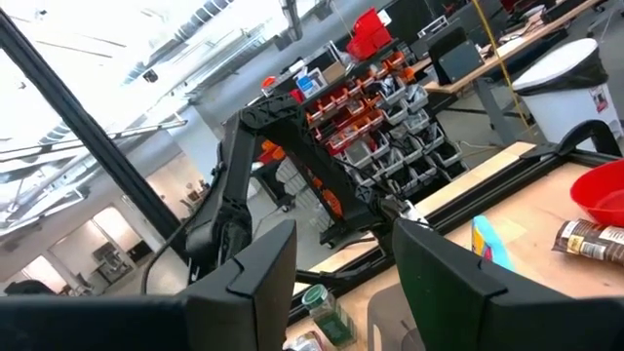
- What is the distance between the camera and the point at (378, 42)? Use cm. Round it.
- about 206 cm
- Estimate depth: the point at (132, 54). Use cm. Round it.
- about 360 cm
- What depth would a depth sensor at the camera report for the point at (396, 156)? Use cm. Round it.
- about 221 cm
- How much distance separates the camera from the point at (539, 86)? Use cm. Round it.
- about 174 cm
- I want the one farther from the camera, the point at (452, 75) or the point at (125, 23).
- the point at (125, 23)
